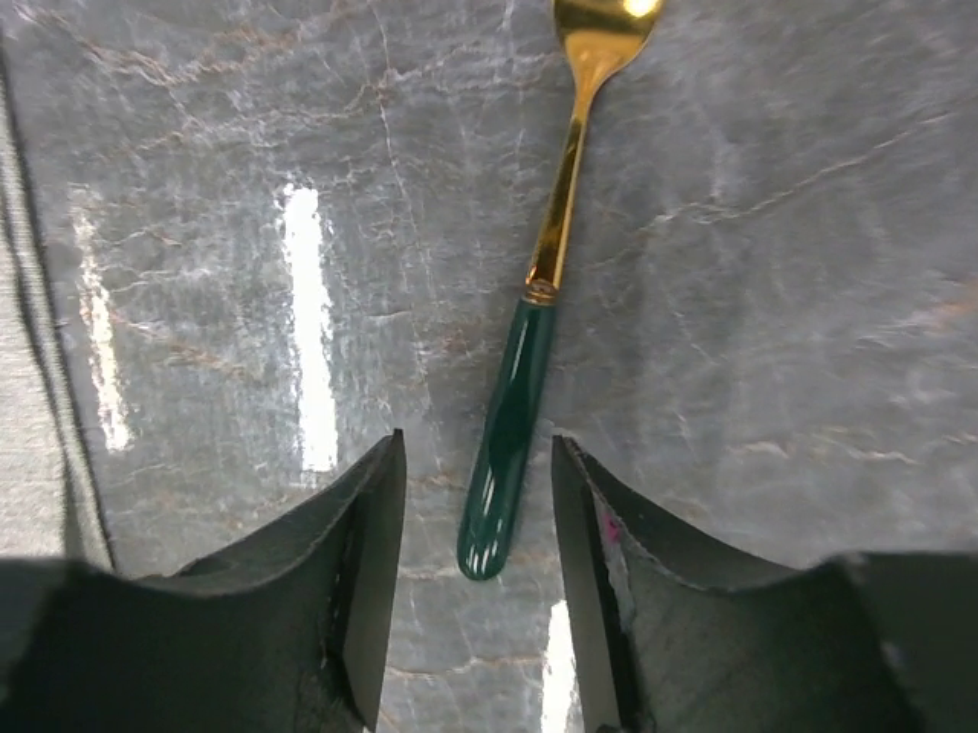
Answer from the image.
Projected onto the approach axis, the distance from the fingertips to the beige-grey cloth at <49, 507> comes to 0.006 meters.
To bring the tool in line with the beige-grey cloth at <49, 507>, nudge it left.
